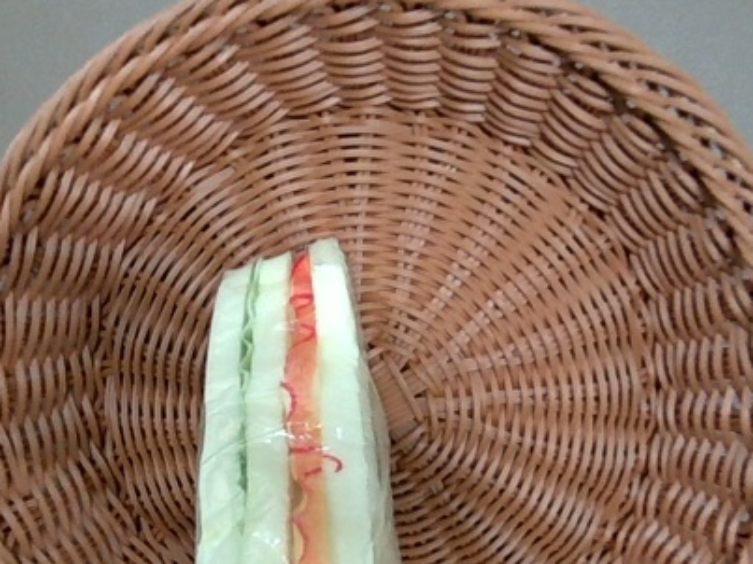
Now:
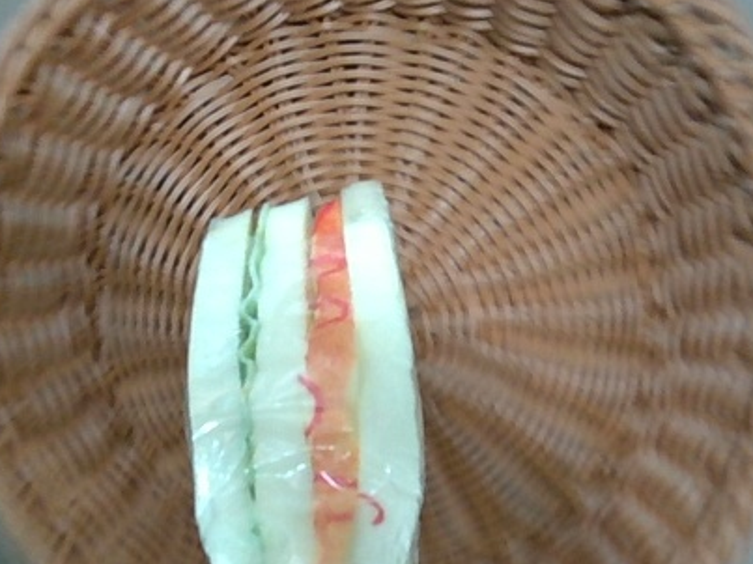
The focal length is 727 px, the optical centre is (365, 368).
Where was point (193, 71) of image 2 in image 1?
[195, 165]
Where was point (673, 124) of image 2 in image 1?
[662, 212]
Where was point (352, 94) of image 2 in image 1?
[353, 186]
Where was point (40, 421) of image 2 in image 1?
[50, 516]
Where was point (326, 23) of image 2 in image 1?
[325, 117]
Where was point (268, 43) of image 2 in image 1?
[268, 137]
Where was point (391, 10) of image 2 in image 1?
[388, 104]
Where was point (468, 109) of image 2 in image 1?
[466, 198]
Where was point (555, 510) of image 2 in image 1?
out of view
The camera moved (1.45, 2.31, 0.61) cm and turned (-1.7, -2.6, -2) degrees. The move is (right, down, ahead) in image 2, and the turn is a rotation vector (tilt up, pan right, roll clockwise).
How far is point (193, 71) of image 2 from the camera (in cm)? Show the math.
Same point in image 1: (195, 165)
Lens distortion: small
Corrected for the turn = (195, 165) rotated by (1.7, 2.6, 2) degrees = (236, 138)
Parallax in y = 138 - 71 = 67 px
Pixels from centre = 138 - 368 = -230 px
Depth = (focal length * move down - pixels from centre * move ahead) / parallax = (727 * 2.31 - (-230) * 0.61) / 67 = (1679.37 - (-140.3)) / 67 = 1819.67 / 67 = 27.2 cm
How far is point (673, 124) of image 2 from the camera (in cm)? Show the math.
Same point in image 1: (662, 212)
Lens distortion: small
Corrected for the turn = (662, 212) rotated by (1.7, 2.6, 2) degrees = (709, 197)
Parallax in y = 197 - 124 = 73 px
Pixels from centre = 197 - 368 = -171 px
Depth = (focal length * move down - pixels from centre * move ahead) / parallax = (727 * 2.31 - (-171) * 0.61) / 73 = (1679.37 - (-104.31)) / 73 = 1783.68 / 73 = 24.4 cm
